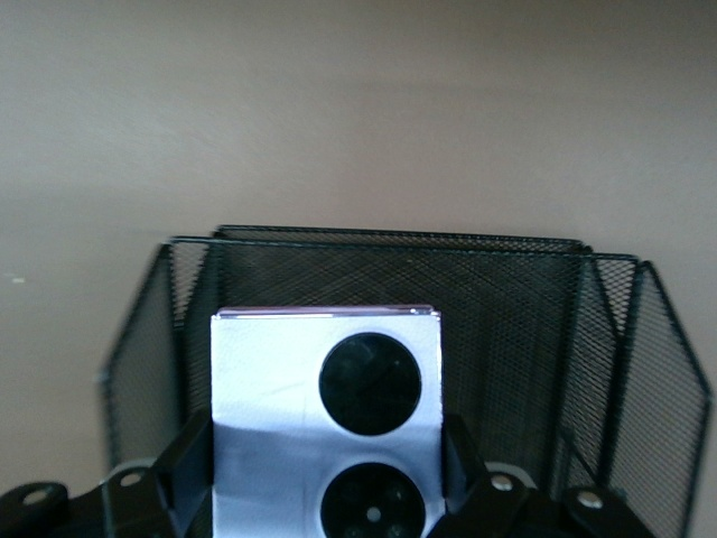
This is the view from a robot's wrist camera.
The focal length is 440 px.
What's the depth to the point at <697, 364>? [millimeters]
181 mm
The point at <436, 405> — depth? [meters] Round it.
0.13 m
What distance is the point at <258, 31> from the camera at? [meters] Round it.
0.26 m
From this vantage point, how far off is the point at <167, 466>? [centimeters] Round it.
12 cm
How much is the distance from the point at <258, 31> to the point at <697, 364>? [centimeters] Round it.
29 cm
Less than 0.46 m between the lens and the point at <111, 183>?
yes
